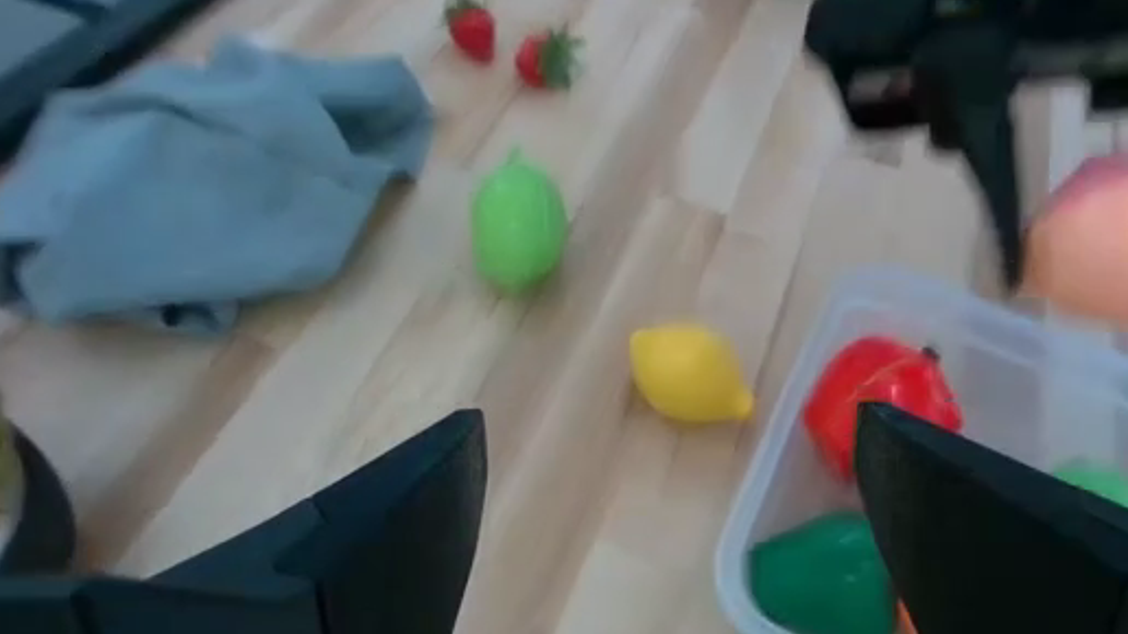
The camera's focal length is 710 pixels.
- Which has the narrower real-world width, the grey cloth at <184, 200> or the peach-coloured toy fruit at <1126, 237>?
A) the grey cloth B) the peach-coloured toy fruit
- B
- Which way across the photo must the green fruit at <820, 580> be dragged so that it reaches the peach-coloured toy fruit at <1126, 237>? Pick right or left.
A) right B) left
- A
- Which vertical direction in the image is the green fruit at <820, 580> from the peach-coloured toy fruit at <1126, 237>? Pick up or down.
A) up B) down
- B
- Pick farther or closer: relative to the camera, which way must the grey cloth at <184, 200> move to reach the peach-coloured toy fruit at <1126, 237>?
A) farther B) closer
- B
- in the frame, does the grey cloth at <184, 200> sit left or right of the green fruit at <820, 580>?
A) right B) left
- B
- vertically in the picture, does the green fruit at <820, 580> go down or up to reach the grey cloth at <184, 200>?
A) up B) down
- A
